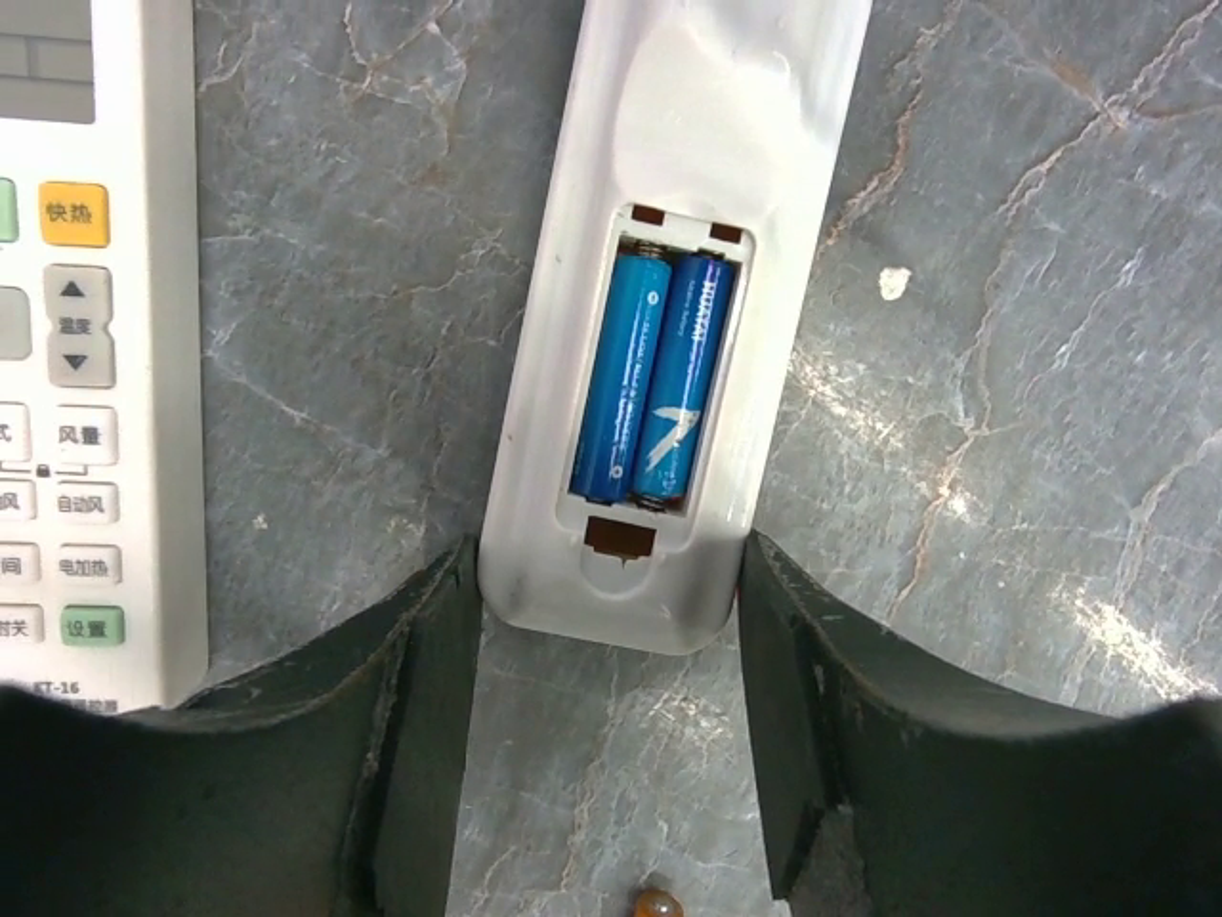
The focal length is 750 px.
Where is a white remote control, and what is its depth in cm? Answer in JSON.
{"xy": [669, 172], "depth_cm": 12.6}
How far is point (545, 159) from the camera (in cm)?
14.3
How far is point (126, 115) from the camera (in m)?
0.12
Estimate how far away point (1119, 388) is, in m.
0.16
